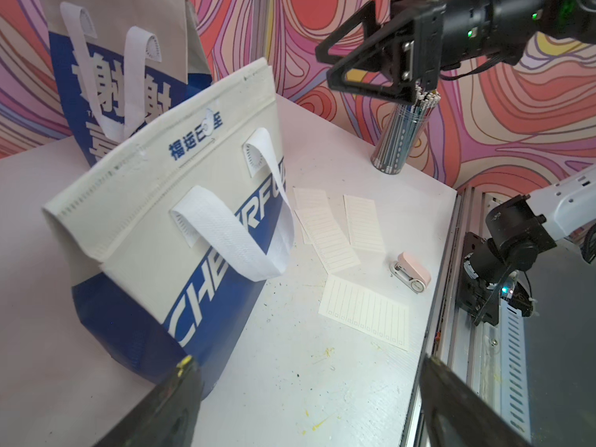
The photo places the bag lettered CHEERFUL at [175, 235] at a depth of 6.6 inches.
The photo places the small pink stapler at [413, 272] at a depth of 17.0 inches.
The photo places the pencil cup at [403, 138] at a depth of 23.3 inches.
